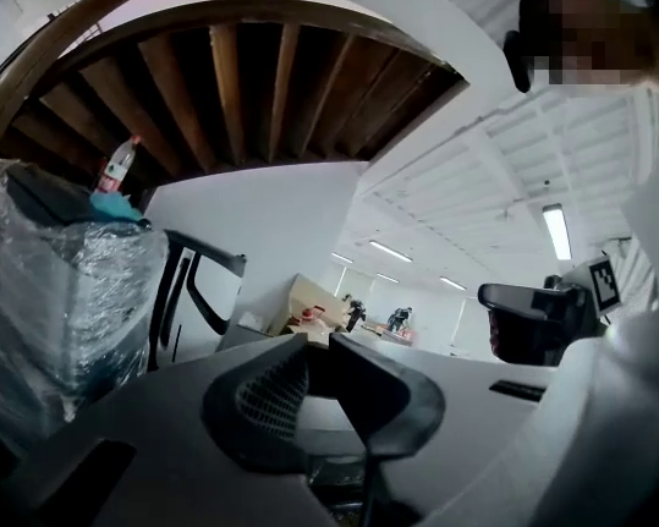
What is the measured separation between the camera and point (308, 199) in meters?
1.619

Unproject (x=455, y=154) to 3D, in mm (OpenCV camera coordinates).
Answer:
(1174, -964, 1340)

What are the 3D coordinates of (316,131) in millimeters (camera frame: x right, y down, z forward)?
(-100, -1057, 1256)

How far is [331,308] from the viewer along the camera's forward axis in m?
1.706

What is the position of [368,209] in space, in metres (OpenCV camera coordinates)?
(0.621, -0.839, 2.788)

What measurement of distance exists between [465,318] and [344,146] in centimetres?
591.4

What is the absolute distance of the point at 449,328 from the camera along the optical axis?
5.039 meters

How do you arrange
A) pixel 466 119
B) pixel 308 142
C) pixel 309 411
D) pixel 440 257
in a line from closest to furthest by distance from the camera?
1. pixel 309 411
2. pixel 466 119
3. pixel 308 142
4. pixel 440 257

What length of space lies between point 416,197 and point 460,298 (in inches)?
178.79

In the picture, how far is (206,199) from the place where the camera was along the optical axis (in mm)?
1304

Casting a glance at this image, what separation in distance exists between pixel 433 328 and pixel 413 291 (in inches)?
55.00

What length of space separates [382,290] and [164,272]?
6458mm

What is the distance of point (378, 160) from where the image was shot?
1.570 m

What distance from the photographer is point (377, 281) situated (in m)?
6.595

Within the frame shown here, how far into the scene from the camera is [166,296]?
79.8 centimetres

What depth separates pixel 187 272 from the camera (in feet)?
2.807

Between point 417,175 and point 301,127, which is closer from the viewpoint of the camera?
point 301,127

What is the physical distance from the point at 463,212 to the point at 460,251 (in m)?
1.166

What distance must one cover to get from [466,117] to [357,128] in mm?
816

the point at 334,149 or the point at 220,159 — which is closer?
the point at 220,159

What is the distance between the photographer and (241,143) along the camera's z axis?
3.693ft

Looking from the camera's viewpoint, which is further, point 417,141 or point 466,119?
point 417,141

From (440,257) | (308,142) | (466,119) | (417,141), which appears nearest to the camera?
(466,119)
